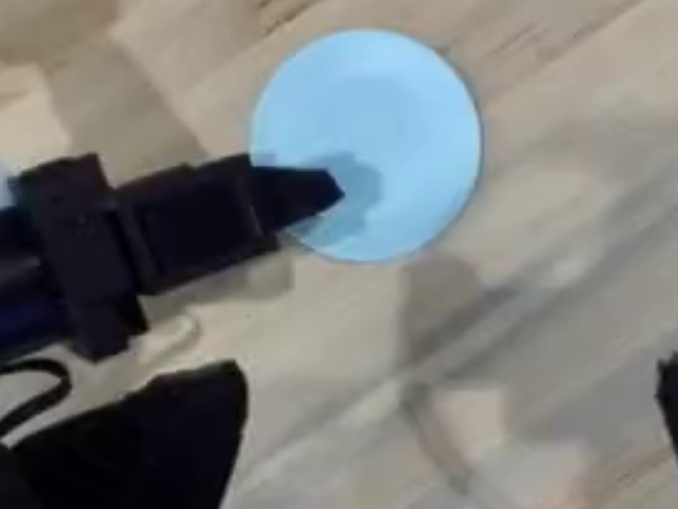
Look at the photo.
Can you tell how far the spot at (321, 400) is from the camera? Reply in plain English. Measured from the camera, the spot at (321, 400) is 460 mm away.
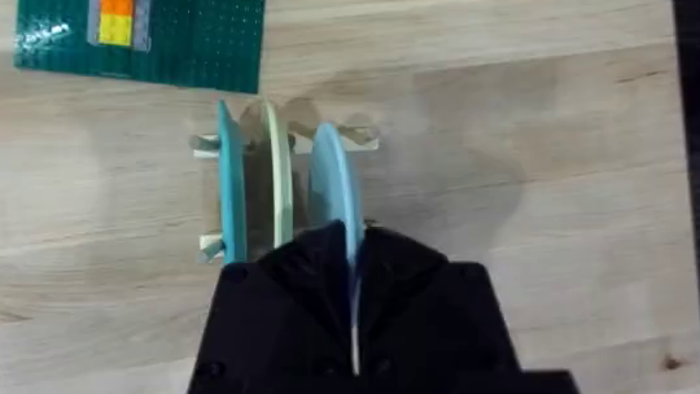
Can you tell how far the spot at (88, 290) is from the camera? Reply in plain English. Measured from the camera, the spot at (88, 290) is 328 mm away.
